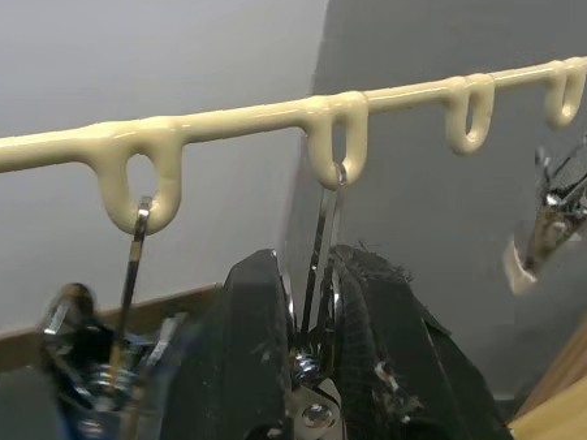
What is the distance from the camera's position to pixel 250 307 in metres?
0.076

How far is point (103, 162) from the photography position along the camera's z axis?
9.1cm

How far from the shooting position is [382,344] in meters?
0.069

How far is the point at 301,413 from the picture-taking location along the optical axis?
90 mm

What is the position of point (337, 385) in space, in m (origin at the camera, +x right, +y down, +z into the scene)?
(0.007, 0.028, 0.088)

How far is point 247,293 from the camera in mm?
80

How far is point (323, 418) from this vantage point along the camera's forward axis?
0.091 meters

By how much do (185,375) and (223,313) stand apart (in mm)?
12

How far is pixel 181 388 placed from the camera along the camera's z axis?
0.065m

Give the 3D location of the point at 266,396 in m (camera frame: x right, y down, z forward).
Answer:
(-0.003, 0.021, 0.061)

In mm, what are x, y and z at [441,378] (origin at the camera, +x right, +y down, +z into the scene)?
(19, 20, 66)

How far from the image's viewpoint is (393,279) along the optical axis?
0.084 meters

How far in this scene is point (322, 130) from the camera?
0.107m
